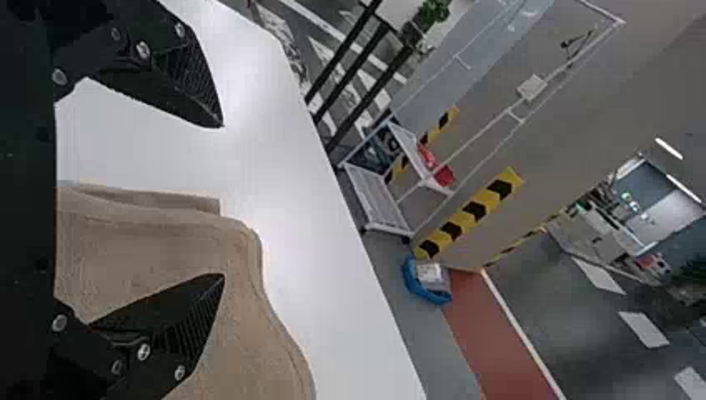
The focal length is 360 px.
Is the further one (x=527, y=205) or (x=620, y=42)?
(x=527, y=205)

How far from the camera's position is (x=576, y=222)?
225.15 inches

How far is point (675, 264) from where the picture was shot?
10598 mm

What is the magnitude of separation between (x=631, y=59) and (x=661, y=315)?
8.266m

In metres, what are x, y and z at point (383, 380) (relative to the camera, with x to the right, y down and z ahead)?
(0.025, 0.178, 0.352)

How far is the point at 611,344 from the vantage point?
12.967ft

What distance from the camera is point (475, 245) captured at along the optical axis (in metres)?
2.426

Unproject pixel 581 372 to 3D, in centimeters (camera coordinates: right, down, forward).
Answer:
(177.8, 138.4, 284.9)

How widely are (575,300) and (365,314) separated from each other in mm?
4678

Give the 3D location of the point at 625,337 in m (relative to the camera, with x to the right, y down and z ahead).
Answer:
(3.350, 1.745, 4.496)

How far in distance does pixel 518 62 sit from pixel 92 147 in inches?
88.98

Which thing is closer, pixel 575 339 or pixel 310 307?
pixel 310 307

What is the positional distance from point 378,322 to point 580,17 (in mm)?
2186

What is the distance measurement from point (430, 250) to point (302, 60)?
7.378ft

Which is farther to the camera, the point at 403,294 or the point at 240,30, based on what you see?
the point at 403,294

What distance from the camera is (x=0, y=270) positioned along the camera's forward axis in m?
0.097

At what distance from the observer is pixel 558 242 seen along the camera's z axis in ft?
19.263

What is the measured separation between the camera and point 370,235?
2.155 m

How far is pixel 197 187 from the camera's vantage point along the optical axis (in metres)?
0.382

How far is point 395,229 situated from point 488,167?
65.6 cm

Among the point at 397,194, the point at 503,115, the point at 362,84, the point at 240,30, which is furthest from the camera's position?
the point at 362,84

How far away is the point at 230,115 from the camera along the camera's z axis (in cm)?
52.1

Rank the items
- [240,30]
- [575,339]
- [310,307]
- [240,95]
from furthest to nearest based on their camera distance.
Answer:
[575,339] > [240,30] > [240,95] > [310,307]
